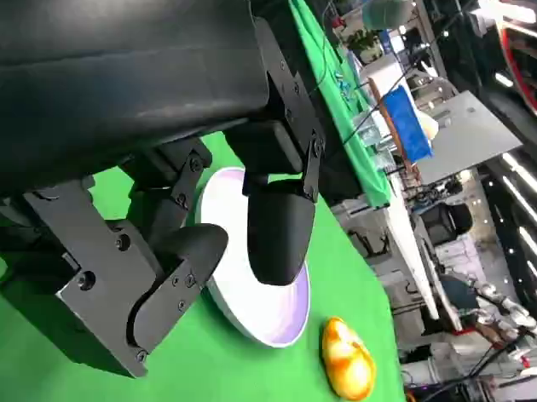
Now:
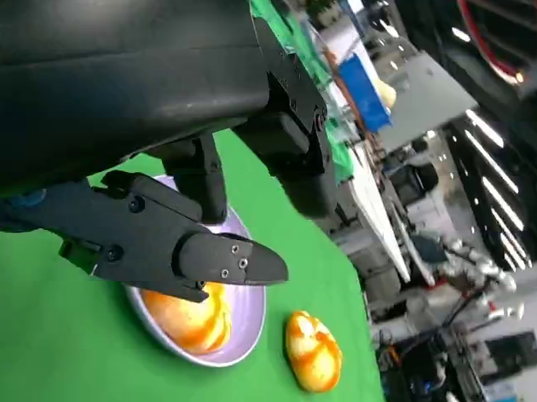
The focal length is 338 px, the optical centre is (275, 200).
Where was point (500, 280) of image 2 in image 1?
[536, 334]
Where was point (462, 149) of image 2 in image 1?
[498, 195]
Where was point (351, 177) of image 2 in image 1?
[387, 204]
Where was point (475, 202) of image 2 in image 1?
[509, 252]
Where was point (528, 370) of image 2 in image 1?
out of view
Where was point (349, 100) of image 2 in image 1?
[391, 129]
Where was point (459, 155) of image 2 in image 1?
[494, 201]
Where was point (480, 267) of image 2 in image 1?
[514, 316]
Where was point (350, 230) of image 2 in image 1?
[378, 260]
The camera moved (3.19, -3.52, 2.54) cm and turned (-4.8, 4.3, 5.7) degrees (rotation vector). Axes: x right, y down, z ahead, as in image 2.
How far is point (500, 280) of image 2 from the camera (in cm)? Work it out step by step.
Match in image 1: (536, 334)
Lens distortion: small
With the camera's turn undone = (536, 334) rotated by (4.8, -4.3, -5.7) degrees = (501, 273)
Parallax in y = 273 − 280 = -7 px, too small to triangulate
Depth by eye ≈ 237.0 cm
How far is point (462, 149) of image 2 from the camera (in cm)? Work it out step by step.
Match in image 1: (498, 195)
Lens distortion: small
With the camera's turn undone = (498, 195) rotated by (4.8, -4.3, -5.7) degrees = (462, 147)
Parallax in y = 147 − 149 = -2 px, too small to triangulate
Depth by eye ≈ 486.4 cm
